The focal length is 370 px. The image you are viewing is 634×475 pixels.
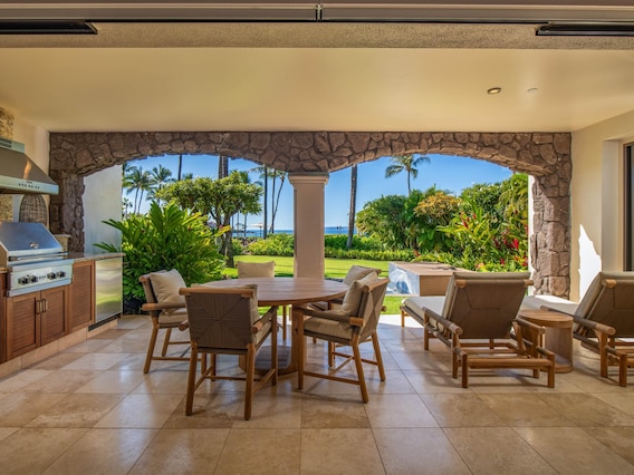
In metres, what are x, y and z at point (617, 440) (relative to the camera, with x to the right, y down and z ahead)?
(1.74, 1.18, 2.20)

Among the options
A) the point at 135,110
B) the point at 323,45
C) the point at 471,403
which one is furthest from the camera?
the point at 135,110

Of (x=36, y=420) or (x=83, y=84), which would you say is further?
(x=83, y=84)

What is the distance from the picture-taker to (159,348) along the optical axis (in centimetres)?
390

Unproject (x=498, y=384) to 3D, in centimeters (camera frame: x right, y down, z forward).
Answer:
(146, 119, 304)

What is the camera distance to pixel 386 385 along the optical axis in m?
2.99

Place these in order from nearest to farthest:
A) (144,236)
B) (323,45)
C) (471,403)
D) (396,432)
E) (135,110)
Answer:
(323,45) < (396,432) < (471,403) < (135,110) < (144,236)

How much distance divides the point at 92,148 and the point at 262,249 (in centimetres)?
1179

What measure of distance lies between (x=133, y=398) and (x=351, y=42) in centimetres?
276

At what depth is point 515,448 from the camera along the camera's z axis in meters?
2.10

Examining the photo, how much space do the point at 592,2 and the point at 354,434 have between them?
2.40 m

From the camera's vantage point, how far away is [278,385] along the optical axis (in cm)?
298

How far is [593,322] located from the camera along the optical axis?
3.19 m

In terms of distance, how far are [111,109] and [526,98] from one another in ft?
15.5

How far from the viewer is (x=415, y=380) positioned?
10.1 feet

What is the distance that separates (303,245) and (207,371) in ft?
9.10

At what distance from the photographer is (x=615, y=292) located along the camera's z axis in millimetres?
3155

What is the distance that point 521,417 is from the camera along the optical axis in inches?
97.2

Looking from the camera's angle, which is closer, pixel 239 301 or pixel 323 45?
pixel 323 45

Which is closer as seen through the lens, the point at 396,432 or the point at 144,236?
the point at 396,432

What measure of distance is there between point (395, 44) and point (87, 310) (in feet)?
14.0

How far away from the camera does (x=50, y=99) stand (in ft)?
13.1

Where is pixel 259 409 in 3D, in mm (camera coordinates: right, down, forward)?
(-393, 1177, 2544)
